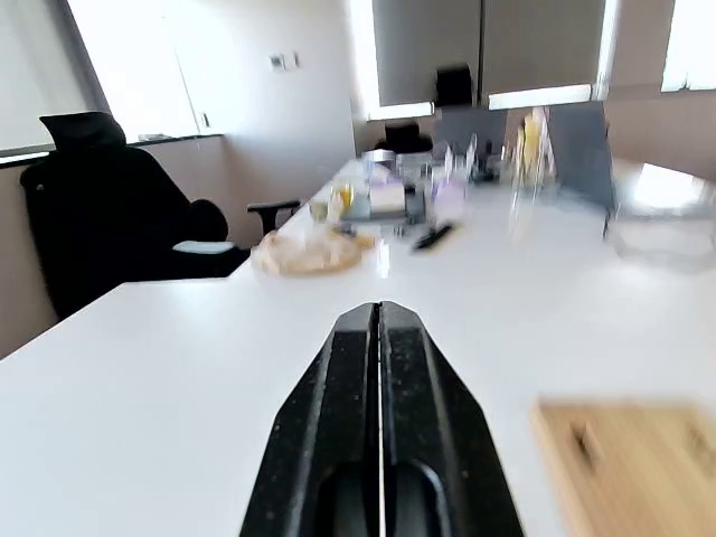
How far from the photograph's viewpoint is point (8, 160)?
1008mm

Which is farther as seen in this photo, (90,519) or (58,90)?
(58,90)

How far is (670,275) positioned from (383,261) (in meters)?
0.457

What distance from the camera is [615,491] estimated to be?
0.731 ft

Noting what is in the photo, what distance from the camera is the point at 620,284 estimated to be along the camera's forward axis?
51.0 centimetres

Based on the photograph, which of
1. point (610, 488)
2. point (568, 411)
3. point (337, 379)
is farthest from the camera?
point (568, 411)

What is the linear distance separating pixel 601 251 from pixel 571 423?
1.538 feet

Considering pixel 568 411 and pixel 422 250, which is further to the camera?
pixel 422 250

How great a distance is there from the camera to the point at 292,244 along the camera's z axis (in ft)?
2.143

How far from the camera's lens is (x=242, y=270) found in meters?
0.659

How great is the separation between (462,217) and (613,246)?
33.5 cm

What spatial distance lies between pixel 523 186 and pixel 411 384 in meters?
1.214

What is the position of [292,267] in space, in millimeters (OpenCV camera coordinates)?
(-139, -41, 612)

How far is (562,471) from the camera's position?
9.31 inches

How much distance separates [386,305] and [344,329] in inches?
0.62

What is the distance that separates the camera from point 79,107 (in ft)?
4.529

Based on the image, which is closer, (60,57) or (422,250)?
(422,250)

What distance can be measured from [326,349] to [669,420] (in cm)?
32.7

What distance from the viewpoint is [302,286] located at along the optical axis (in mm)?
576

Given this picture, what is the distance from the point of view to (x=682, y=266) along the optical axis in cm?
54.5

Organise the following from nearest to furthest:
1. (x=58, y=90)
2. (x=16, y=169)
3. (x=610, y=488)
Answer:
(x=610, y=488) → (x=16, y=169) → (x=58, y=90)

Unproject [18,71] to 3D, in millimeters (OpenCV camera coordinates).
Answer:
(-1223, -765, 1145)

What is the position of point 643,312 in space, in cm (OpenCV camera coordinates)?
(35.6, 2.9, 44.2)
